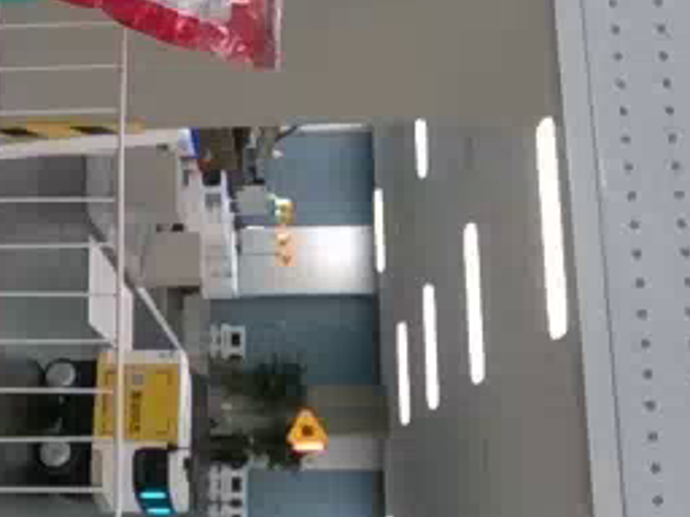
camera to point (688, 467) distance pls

57.2 cm

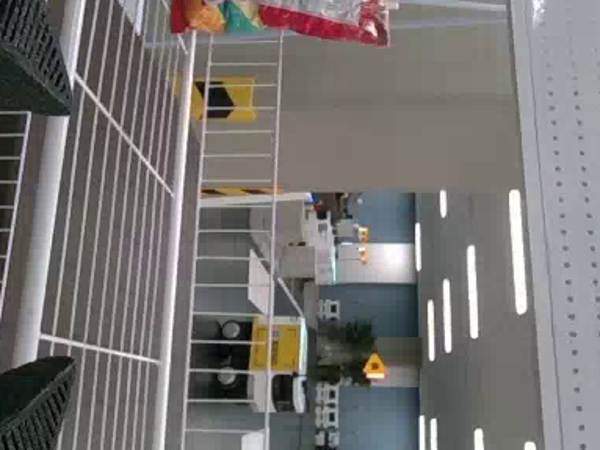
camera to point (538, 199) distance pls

59.0 cm

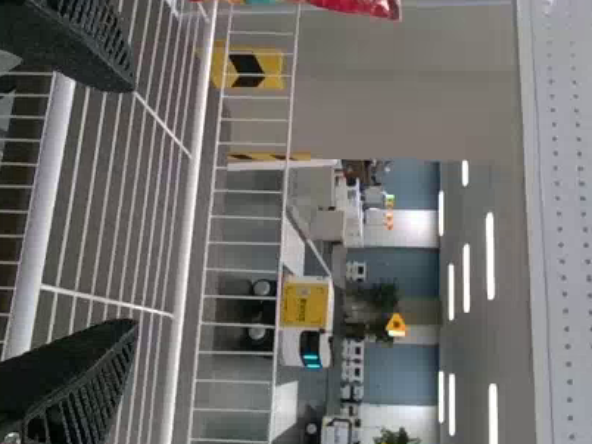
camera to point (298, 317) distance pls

484.0 cm

